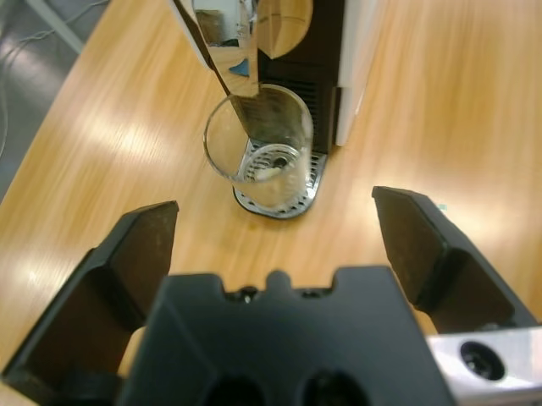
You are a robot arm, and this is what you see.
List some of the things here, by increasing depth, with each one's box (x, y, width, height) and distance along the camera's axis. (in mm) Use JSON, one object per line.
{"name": "coffee machine", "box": [169, 0, 217, 218], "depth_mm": 137}
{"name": "clear glass cup", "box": [204, 84, 108, 127], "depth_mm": 253}

